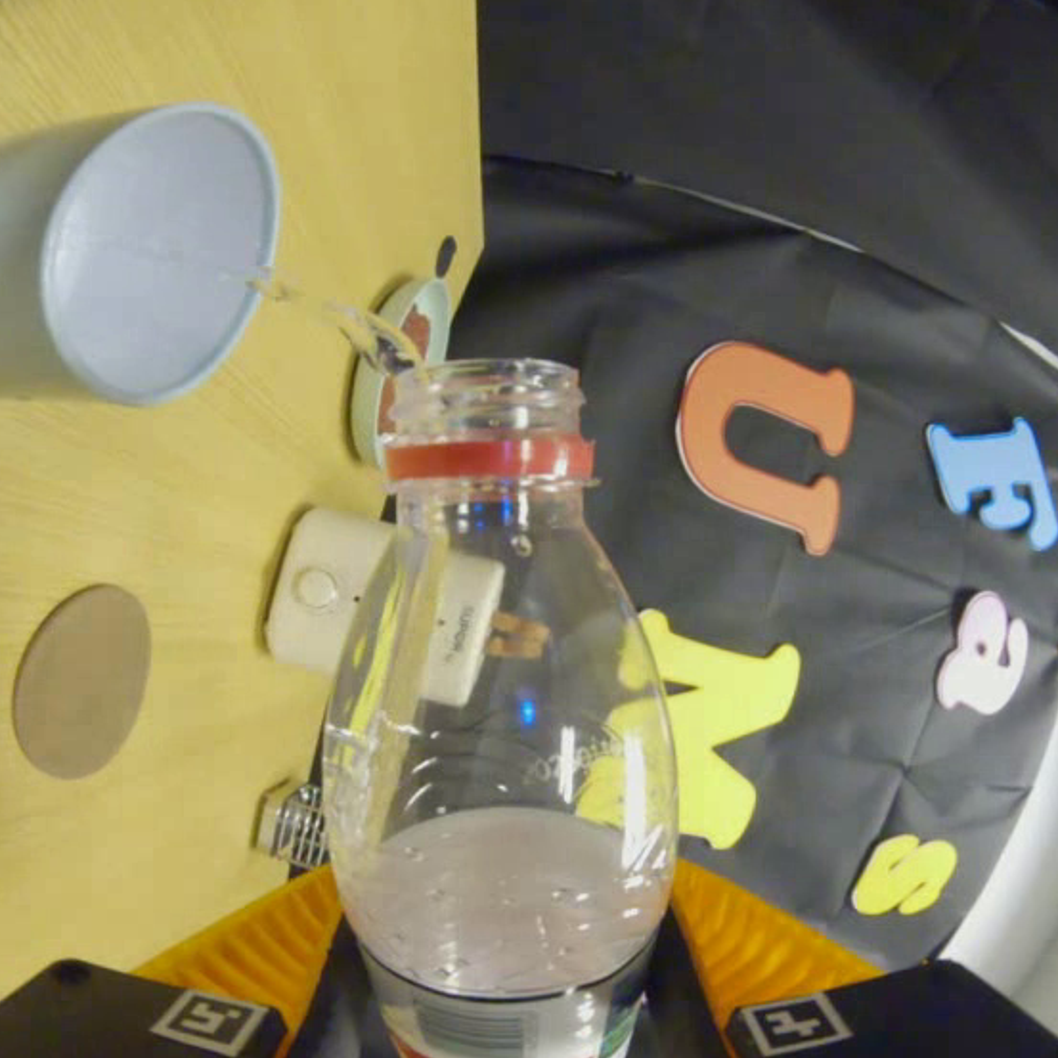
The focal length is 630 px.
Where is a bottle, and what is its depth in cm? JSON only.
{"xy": [494, 752], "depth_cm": 9.3}
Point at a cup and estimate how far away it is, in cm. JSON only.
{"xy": [52, 259], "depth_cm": 7.0}
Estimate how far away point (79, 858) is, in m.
0.27
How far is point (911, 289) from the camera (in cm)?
87.7
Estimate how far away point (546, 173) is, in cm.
79.1
